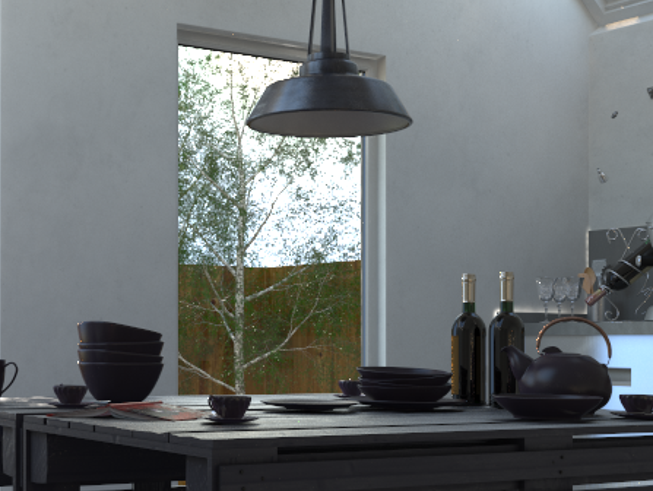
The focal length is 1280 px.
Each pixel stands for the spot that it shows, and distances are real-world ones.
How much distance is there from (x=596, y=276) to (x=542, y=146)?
2.03ft

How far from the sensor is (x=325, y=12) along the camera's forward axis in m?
3.34

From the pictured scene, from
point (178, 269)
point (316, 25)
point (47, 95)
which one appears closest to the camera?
point (47, 95)

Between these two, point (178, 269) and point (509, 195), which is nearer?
point (178, 269)

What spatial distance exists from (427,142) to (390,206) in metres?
0.34

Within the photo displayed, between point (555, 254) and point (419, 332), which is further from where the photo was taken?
point (555, 254)

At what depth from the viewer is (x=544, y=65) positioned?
5859mm

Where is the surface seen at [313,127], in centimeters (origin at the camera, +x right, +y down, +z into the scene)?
(-4, -32, 356)

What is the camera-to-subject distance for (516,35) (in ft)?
18.9

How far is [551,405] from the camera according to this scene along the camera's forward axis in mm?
2689

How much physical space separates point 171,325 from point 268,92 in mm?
1580

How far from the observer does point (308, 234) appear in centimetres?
513

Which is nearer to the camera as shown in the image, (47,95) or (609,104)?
(47,95)

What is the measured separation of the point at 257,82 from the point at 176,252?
80cm

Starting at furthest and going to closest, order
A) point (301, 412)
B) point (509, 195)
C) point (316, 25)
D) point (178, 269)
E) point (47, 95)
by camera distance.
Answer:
1. point (509, 195)
2. point (316, 25)
3. point (178, 269)
4. point (47, 95)
5. point (301, 412)

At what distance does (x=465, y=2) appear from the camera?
560cm

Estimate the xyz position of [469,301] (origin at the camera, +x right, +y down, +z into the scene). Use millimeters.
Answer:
(368, 150, 3397)

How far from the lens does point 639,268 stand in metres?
5.35

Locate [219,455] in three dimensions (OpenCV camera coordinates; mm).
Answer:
(-175, 337, 2033)

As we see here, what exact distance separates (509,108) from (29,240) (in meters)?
2.35

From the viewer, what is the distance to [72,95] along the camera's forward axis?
446 cm

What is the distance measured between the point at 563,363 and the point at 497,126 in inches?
111

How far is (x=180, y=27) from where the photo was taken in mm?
4797
